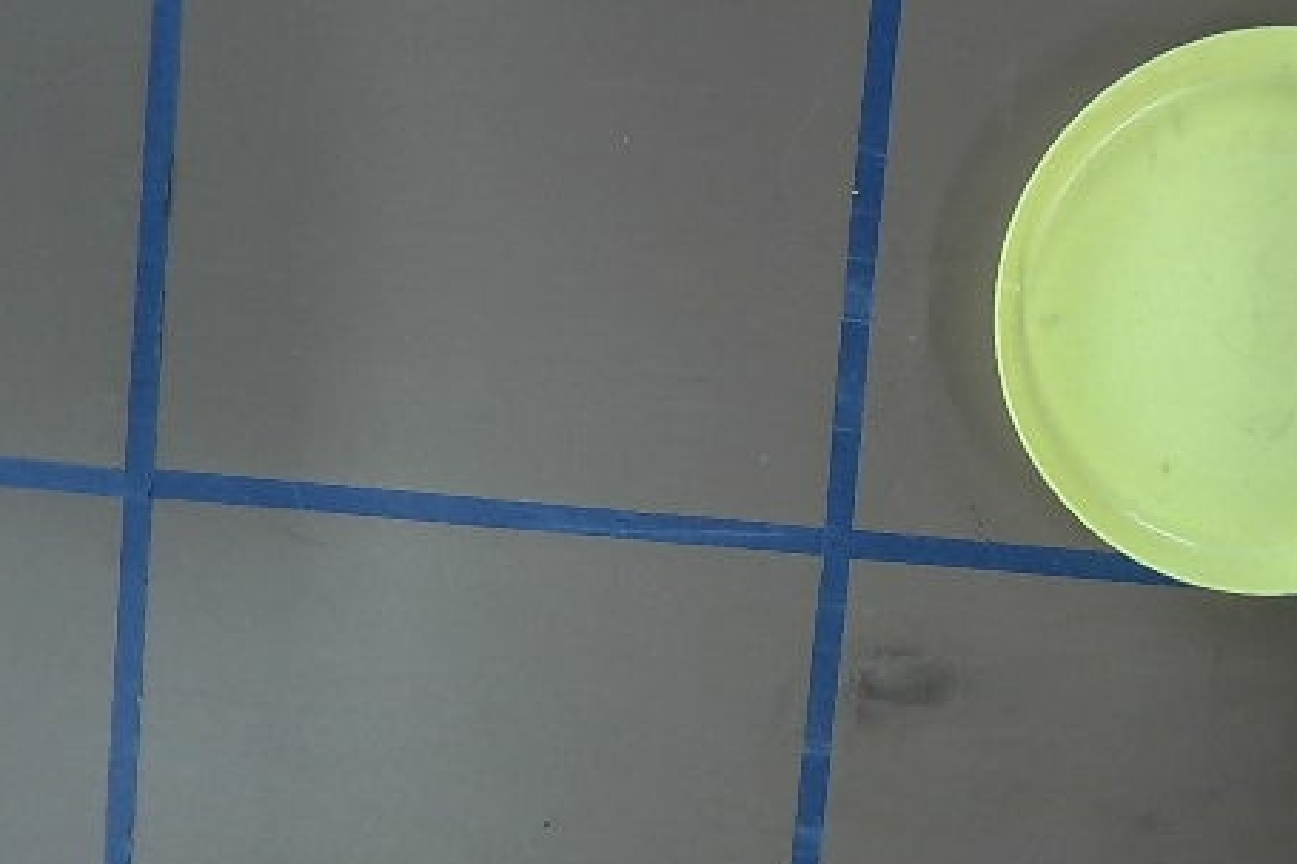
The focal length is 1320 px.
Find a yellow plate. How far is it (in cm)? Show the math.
Location: (1275, 312)
Endpoints: (1277, 27), (1277, 594)
Size in pixels = 594 − 27 = 567 px
Real size ≈ 18.7 cm
Depth = focal length × real size / size in pixels = 1320 × 18.7 / 567 = 43.5 cm
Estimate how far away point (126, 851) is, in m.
0.470
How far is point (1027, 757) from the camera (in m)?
0.463
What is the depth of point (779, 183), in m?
0.448
